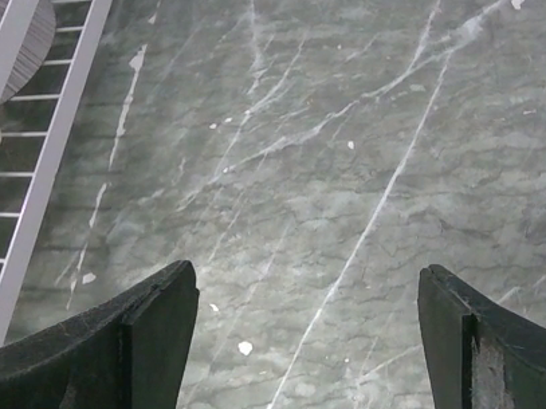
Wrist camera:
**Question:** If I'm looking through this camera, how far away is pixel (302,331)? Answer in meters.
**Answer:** 0.277m

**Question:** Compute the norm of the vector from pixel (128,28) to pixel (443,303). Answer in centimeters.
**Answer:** 36.7cm

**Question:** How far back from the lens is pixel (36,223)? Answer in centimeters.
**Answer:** 29.9cm

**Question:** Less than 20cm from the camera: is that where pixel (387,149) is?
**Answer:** nope

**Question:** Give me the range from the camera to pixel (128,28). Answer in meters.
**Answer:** 0.411m

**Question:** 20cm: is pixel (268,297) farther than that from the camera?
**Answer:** yep

